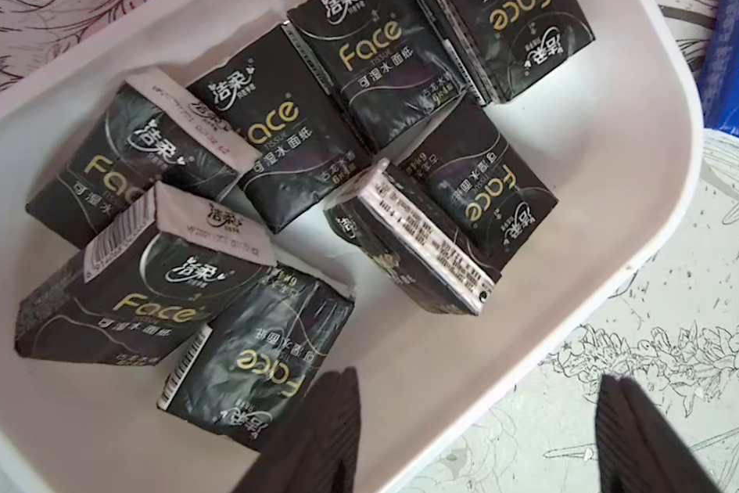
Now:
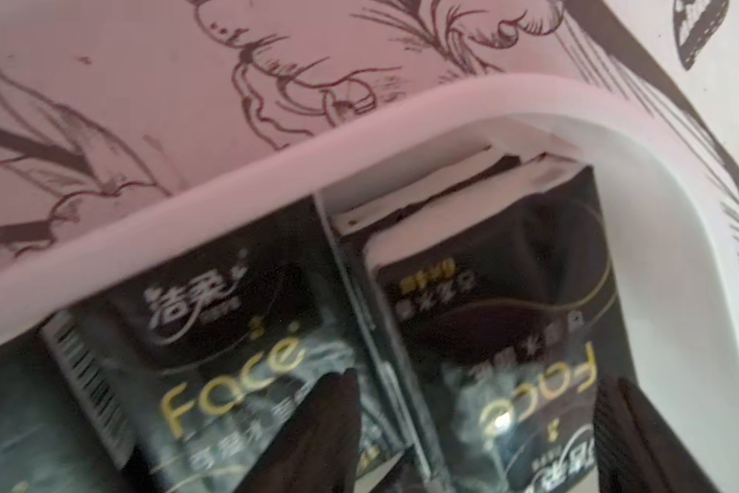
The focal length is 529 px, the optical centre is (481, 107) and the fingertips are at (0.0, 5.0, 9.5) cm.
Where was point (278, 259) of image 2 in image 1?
out of view
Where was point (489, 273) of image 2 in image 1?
out of view
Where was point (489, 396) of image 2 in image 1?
[491, 8]
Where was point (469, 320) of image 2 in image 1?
out of view
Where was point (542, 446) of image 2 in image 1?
[528, 37]
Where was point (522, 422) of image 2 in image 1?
[513, 22]
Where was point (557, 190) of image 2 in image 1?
out of view
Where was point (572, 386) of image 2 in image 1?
[538, 4]
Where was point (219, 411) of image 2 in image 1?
[366, 57]
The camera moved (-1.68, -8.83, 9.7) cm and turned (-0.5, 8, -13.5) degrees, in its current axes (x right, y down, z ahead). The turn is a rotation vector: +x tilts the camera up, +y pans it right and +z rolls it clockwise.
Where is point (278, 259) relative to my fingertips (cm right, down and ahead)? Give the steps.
In image 1: out of view, so can't triangulate
Depth by eye ≈ 10.5 cm
Right of the camera ≈ -4.0 cm
Down from the camera ≈ 2.8 cm
Offset = (right, down, depth) - fingertips = (-4.0, 2.8, 10.5) - (0.0, 5.0, 9.5) = (-4.0, -2.2, 1.0) cm
Between the fingers? no
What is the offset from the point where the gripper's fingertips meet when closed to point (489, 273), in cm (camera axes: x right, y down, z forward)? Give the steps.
In image 1: out of view, so can't triangulate
Depth by eye ≈ 9.7 cm
Right of the camera ≈ 0.2 cm
Down from the camera ≈ 2.8 cm
Offset = (right, down, depth) - fingertips = (0.2, 2.8, 9.7) - (0.0, 5.0, 9.5) = (0.2, -2.2, 0.2) cm
Between the fingers? no
